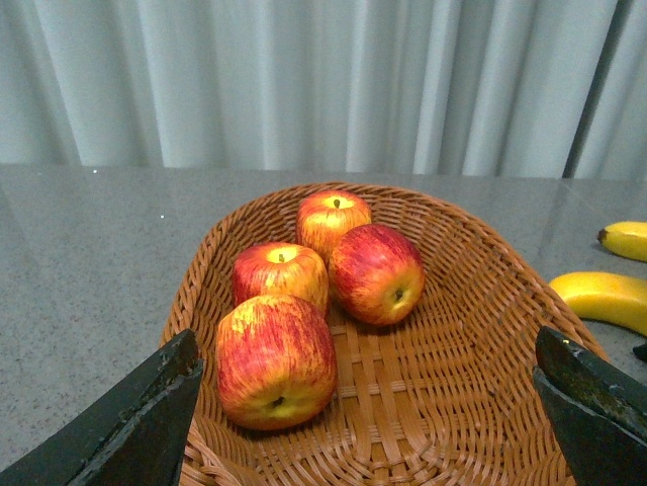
Query: How far is the basket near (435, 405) from the end of the gripper fingers? (in centimeters) Format: JSON
Result: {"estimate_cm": 17.7}
Query: How far past the fingertips, in the pointing direction, is the banana near (623, 238)? (in centimeters) Format: JSON
Result: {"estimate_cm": 29.0}
Query: How far do I shift left or right to line up with the banana near (623, 238)? (in centimeters) Format: JSON Use signs: + is right.
Result: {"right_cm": 30.6}
